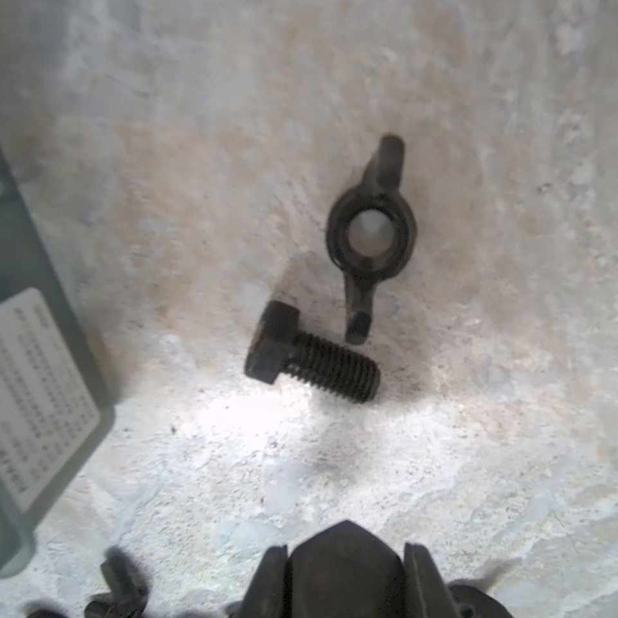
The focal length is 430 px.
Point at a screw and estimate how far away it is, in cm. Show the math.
Position in the image: (287, 350)
Endpoints: (254, 335), (378, 382)
Size in the image = sqrt((378 - 254)^2 + (382 - 335)^2) = 133 px
Real size ≈ 3.2 cm
Distance = focal length * real size / size in the image = 430 * 3.2 / 133 = 10.3 cm
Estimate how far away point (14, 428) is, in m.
0.088
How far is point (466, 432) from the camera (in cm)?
12.2
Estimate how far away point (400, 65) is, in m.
0.089
